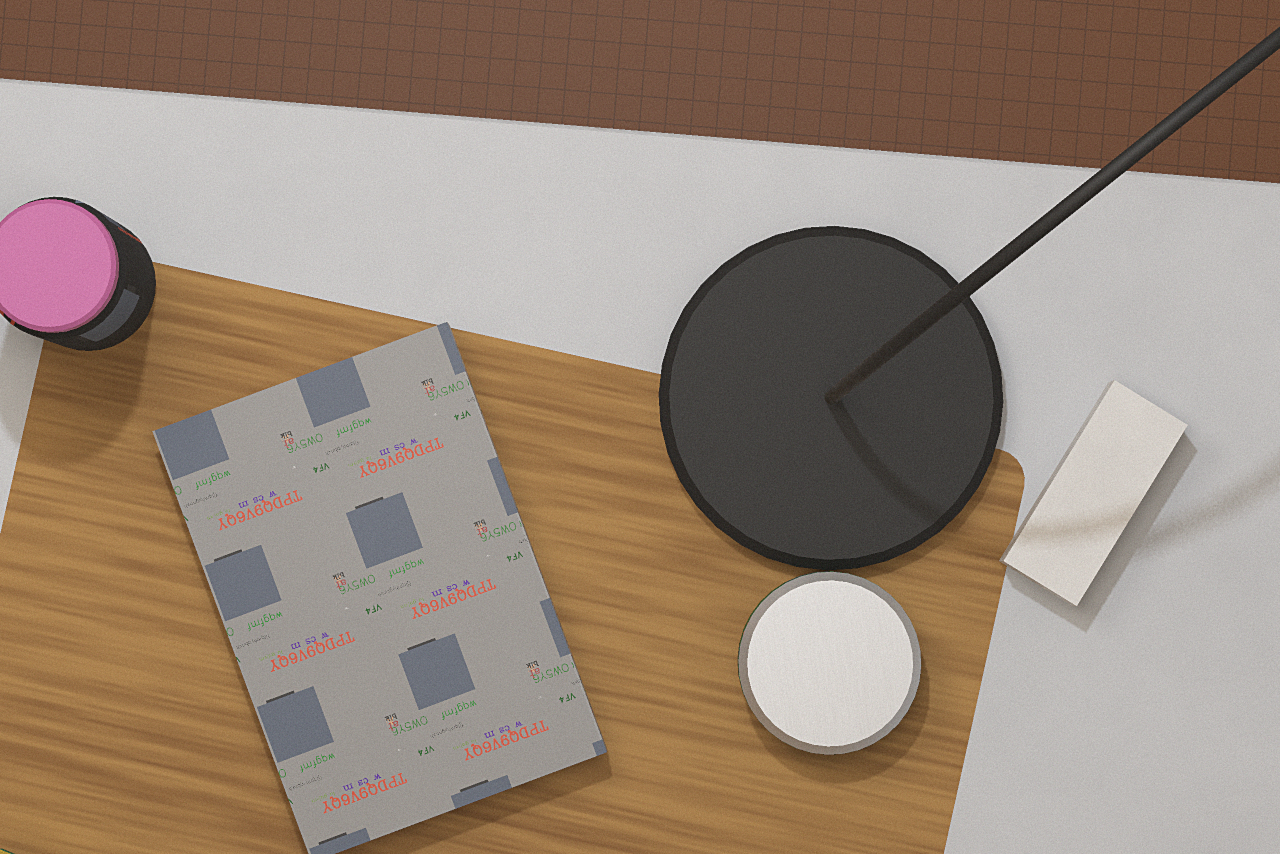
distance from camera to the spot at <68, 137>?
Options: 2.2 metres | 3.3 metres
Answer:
2.2 metres
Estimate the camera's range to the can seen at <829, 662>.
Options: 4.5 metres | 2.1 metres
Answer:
2.1 metres
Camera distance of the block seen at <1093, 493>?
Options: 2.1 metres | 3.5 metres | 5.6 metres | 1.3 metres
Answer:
2.1 metres
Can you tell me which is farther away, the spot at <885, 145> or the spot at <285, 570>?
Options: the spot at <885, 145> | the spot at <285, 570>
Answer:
the spot at <885, 145>
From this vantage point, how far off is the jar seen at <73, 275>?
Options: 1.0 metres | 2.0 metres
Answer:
2.0 metres
